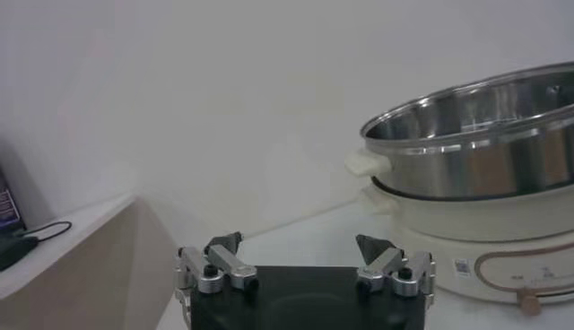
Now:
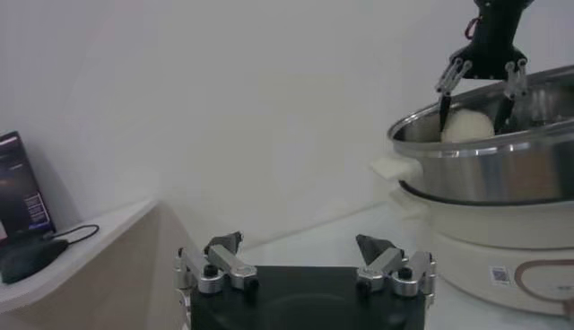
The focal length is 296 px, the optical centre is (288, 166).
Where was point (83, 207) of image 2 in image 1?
[57, 204]
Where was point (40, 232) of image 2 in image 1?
[10, 230]
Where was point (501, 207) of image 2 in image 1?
[462, 202]
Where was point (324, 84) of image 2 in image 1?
[302, 82]
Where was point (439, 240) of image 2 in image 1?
[408, 235]
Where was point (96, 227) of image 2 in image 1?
[68, 224]
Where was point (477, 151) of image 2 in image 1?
[443, 149]
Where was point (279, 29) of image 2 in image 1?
[258, 25]
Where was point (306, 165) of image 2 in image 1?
[284, 162]
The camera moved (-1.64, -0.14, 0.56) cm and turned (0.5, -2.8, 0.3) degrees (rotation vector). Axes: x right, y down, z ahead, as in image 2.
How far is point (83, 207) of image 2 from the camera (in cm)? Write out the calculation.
Match in image 1: (57, 204)
Lens distortion: small
With the camera's turn undone = (57, 204) rotated by (-0.5, 2.8, -0.3) degrees = (79, 206)
Parallax in x = 79 - 83 = -4 px, too small to triangulate
Estimated depth ≈ 74.0 cm
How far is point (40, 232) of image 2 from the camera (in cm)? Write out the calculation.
Match in image 1: (10, 230)
Lens distortion: small
With the camera's turn undone = (10, 230) rotated by (-0.5, 2.8, -0.3) degrees = (36, 231)
Parallax in x = 36 - 40 = -4 px, too small to triangulate
Estimated depth ≈ 68.1 cm
